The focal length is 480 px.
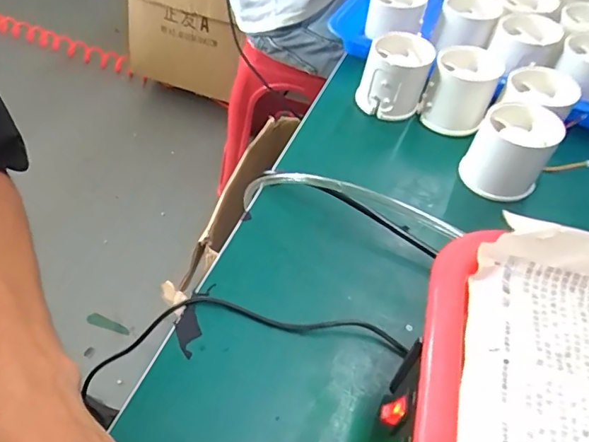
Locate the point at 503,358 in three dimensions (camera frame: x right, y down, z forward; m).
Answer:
(0.083, 0.056, 0.197)

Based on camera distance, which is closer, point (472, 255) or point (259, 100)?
point (472, 255)

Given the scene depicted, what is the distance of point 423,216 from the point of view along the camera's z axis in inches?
11.63

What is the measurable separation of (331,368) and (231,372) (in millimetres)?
59

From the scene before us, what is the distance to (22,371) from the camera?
7.82 inches

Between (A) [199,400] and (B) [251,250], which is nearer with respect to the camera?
(A) [199,400]

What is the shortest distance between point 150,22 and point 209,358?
144.5cm

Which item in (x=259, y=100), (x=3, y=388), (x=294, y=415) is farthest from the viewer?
(x=259, y=100)

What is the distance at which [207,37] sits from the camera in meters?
1.436

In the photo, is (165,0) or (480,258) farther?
(165,0)

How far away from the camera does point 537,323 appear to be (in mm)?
212

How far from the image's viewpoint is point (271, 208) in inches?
14.12

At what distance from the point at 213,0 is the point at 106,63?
0.627 meters

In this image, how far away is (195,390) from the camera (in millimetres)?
263

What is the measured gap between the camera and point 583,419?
0.184m

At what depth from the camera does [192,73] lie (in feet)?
5.061

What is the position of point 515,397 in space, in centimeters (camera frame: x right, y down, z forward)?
(8.4, 6.8, 18.9)

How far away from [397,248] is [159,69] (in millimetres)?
1426

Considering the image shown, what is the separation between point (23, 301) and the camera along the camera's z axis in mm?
245

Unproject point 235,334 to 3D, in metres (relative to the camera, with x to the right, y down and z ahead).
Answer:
(-0.037, 0.070, 0.286)

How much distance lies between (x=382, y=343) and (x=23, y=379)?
197mm

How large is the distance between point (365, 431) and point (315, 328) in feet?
0.216

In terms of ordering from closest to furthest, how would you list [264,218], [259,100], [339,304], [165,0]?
[339,304] → [264,218] → [259,100] → [165,0]
